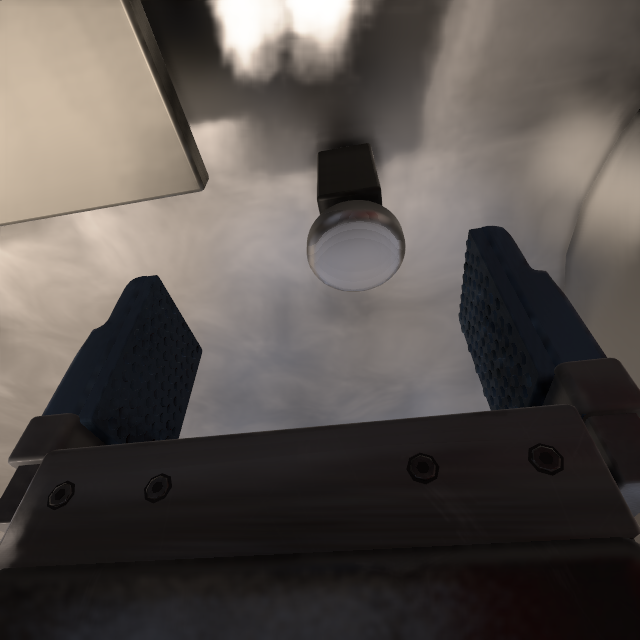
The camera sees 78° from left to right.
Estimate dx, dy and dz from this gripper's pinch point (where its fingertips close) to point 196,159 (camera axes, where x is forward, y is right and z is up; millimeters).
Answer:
(18, -46, 54)

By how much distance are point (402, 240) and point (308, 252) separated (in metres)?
0.037

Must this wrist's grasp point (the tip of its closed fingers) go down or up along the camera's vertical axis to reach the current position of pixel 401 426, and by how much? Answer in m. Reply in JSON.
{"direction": "down", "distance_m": 0.025}

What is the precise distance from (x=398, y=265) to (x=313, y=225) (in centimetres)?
3.8

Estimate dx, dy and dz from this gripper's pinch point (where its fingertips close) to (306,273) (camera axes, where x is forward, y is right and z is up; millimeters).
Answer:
(130, -8, 24)

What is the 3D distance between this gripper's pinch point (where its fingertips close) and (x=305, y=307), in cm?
15.2

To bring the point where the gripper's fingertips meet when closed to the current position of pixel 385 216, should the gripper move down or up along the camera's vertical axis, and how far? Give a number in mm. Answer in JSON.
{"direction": "up", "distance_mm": 31}

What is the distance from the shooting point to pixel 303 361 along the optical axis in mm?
326

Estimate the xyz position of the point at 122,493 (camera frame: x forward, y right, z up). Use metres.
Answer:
(0.066, -0.033, -0.029)

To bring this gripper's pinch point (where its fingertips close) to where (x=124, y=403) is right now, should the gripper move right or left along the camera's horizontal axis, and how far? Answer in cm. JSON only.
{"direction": "left", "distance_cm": 4.9}

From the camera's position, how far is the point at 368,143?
19.9 cm

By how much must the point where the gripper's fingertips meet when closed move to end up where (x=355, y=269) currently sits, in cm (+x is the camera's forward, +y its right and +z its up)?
(2.9, 1.6, 1.3)

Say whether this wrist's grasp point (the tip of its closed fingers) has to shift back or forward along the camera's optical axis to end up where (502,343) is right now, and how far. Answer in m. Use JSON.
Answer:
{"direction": "back", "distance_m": 0.038}

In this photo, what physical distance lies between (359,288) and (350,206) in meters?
0.036

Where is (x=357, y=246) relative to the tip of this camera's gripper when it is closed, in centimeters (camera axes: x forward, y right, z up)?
(2.2, 1.6, 2.1)

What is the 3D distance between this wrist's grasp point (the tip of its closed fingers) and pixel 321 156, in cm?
10.0

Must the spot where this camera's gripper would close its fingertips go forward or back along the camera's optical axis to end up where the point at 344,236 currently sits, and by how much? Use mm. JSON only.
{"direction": "forward", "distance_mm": 18}

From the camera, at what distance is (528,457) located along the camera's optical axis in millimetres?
58

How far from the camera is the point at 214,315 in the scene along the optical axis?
28.8cm

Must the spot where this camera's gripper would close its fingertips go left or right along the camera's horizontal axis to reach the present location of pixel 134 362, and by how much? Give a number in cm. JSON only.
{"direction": "left", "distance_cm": 4.9}
